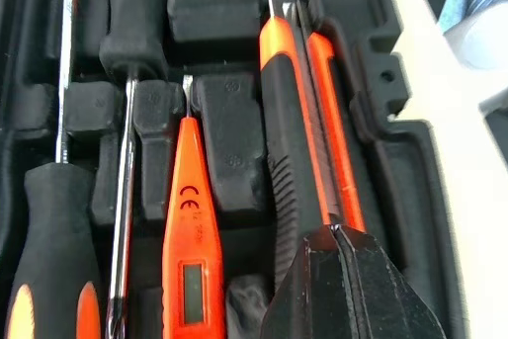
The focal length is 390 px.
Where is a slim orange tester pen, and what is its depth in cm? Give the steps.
Location: (189, 306)
Edges: (163, 265), (221, 264)
Span in pixels = √((221 − 163)² + (265 − 264)²) = 58 px
Actual span ≈ 1.6 cm
Depth = focal length × actual span / span in pixels = 390 × 1.6 / 58 = 10.8 cm
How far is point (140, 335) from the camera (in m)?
0.114
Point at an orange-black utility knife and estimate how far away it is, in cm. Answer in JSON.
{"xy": [303, 127], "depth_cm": 12.4}
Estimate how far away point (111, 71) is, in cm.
13.7
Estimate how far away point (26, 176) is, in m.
0.121
